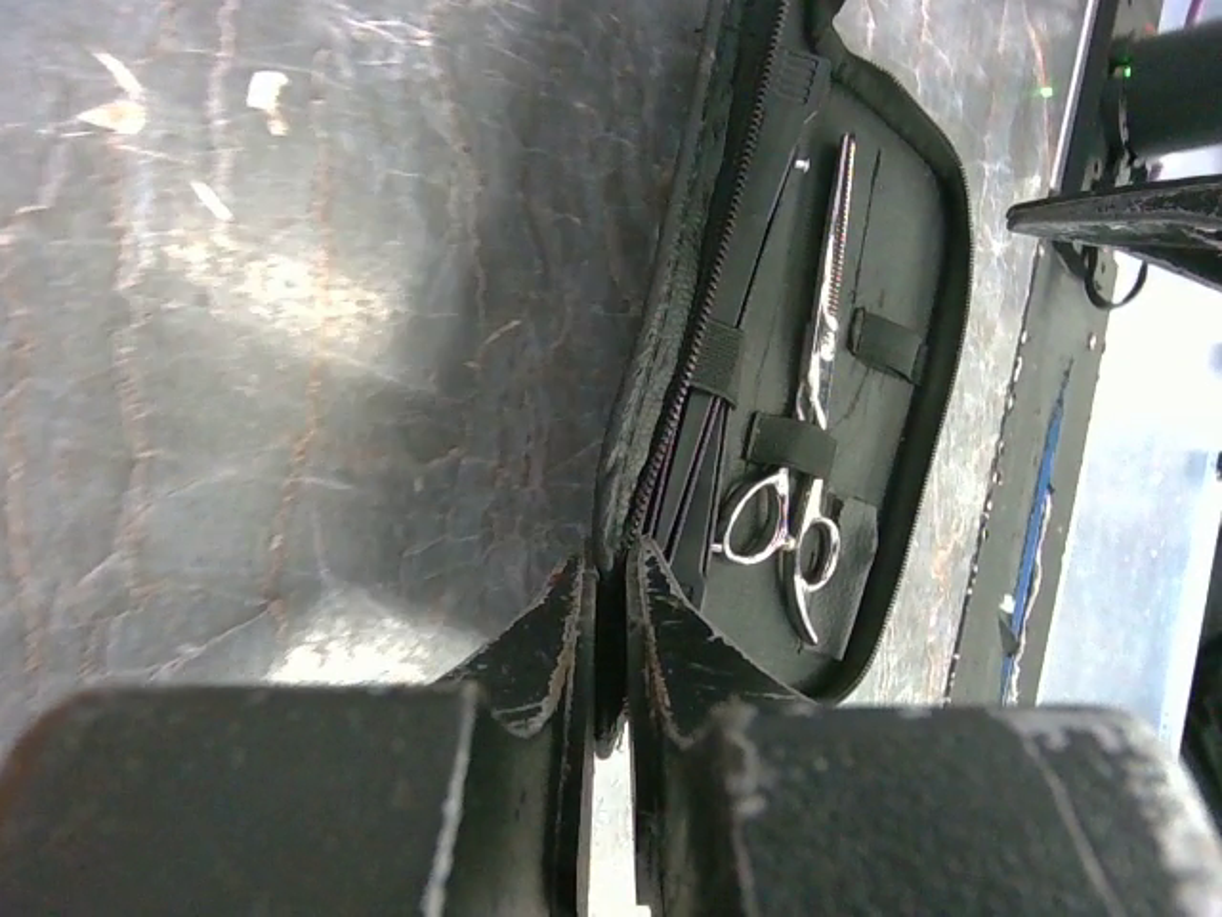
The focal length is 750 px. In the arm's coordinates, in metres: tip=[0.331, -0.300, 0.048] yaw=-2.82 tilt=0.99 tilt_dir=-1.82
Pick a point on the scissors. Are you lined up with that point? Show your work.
Scissors: pixel (795, 501)
Spot straight below the gripper: (507, 526)
Offset right in the picture ≈ 0.105 m
Offset up in the picture ≈ -0.004 m
Picture right, in the arm's axes = (cos(yaw), sin(yaw)) = (cos(-2.82), sin(-2.82)) = (-0.949, -0.316)
Picture up, in the arm's axes = (-sin(yaw), cos(yaw)) = (0.316, -0.949)
Move = offset right × picture right + offset up × picture up = 0.105 × (-0.949, -0.316) + (-0.004) × (0.316, -0.949) = (-0.101, -0.029) m
Target = tip + move = (0.331, -0.300) + (-0.101, -0.029) = (0.230, -0.329) m
Distance to move = √((-0.101)² + (-0.029)²) = 0.105 m
Lined up (within 0.02 m)? 0.105 ≥ 0.02, so no
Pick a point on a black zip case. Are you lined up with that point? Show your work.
Black zip case: pixel (707, 425)
Spot straight below the gripper: (507, 526)
Offset right in the picture ≈ 0.064 m
Offset up in the picture ≈ 0.022 m
Picture right, in the arm's axes = (cos(yaw), sin(yaw)) = (cos(-2.82), sin(-2.82)) = (-0.949, -0.316)
Picture up, in the arm's axes = (-sin(yaw), cos(yaw)) = (0.316, -0.949)
Move = offset right × picture right + offset up × picture up = 0.064 × (-0.949, -0.316) + 0.022 × (0.316, -0.949) = (-0.054, -0.041) m
Target = tip + move = (0.331, -0.300) + (-0.054, -0.041) = (0.277, -0.341) m
Distance to move = √((-0.054)² + (-0.041)²) = 0.068 m
Lined up (within 0.02 m)? 0.068 ≥ 0.02, so no
